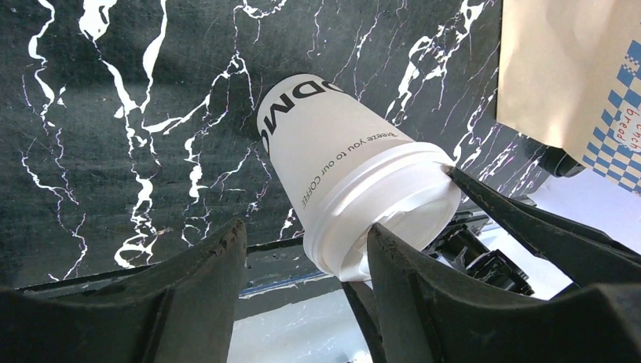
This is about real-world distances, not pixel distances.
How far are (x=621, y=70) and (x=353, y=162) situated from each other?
0.229m

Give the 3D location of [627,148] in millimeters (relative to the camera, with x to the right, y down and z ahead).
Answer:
(247, -26, 278)

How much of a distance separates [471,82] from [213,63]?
255 mm

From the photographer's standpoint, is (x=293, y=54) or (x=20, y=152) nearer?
(x=20, y=152)

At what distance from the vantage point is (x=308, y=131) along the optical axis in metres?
0.173

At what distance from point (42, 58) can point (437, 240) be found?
548 mm

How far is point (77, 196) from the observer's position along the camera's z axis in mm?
199

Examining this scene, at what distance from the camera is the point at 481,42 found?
0.302m

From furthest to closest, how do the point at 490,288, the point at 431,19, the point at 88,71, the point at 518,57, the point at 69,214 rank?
the point at 518,57, the point at 431,19, the point at 69,214, the point at 88,71, the point at 490,288

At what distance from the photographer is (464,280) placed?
81 millimetres

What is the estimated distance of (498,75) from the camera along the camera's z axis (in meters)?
0.349

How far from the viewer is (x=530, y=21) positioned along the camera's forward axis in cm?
28.2

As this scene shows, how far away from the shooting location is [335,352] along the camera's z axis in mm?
719

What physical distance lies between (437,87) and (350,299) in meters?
0.218

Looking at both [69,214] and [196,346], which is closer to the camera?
[196,346]

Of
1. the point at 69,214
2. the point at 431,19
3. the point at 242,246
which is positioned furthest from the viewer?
the point at 431,19

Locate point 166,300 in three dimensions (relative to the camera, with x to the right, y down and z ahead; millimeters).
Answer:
(-30, 23, 66)

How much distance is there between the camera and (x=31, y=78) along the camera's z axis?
151mm

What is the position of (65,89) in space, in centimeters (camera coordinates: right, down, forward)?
(-12.5, -4.5, 16.1)

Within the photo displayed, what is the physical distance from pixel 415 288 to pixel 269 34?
0.170 m

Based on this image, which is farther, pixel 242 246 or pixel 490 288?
pixel 242 246

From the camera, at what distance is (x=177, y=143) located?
211 mm

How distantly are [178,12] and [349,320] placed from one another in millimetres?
583
